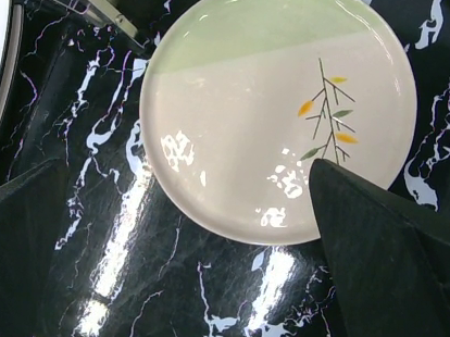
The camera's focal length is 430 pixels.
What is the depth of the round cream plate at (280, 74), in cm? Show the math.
Physical size ≈ 21.0 cm
Edges: (165, 189), (386, 24)
Size in pixels = √((386 − 165)² + (189 − 24)²) = 276 px
Distance = focal length × physical size ÷ size in pixels = 430 × 21.0 ÷ 276 = 32.7 cm
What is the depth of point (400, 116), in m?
0.300
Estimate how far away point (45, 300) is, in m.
0.371
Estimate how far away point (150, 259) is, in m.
0.349
